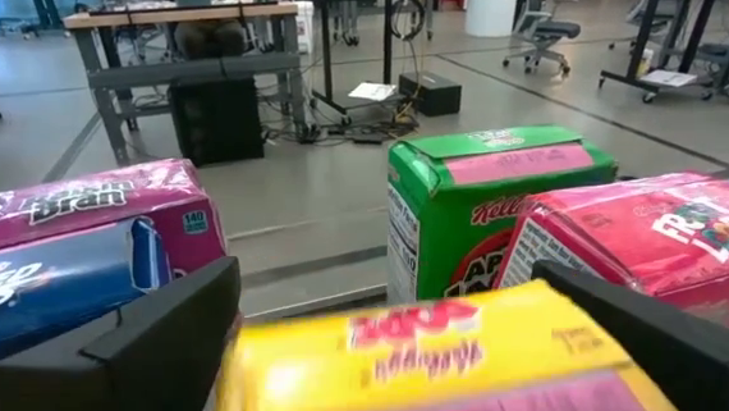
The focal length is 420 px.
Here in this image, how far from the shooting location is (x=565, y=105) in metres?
3.301

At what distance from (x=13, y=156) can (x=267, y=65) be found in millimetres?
1751

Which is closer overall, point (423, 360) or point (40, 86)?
point (423, 360)

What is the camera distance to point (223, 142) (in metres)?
2.421

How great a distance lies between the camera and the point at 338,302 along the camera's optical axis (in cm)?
25.3

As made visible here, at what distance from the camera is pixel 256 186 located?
2232mm

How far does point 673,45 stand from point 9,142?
17.416 feet

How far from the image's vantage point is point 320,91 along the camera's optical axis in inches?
131.23

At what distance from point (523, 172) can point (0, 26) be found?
739.1 centimetres

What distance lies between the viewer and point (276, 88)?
9.666 feet

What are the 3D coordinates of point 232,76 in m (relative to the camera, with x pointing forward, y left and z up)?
(2.353, 0.764, 0.744)

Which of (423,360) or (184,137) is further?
(184,137)

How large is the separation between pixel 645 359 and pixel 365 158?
8.107 ft

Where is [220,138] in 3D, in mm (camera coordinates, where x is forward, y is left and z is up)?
(2406, 848, 391)

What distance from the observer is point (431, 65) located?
4412 mm

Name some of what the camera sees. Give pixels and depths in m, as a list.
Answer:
- yellow cereal box [450,361]: 0.067 m

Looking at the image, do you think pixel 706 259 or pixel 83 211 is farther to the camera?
pixel 83 211

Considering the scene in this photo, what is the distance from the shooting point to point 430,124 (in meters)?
3.000
